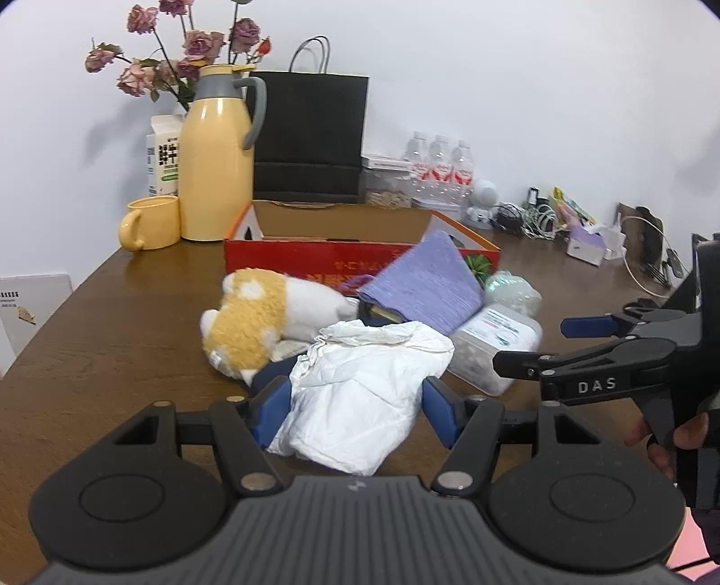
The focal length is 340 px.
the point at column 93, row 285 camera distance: 14.1 inches
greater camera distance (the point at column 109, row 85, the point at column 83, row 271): the point at column 83, row 271
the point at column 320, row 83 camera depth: 23.1 inches
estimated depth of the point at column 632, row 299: 20.4 inches
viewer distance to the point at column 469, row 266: 15.4 inches
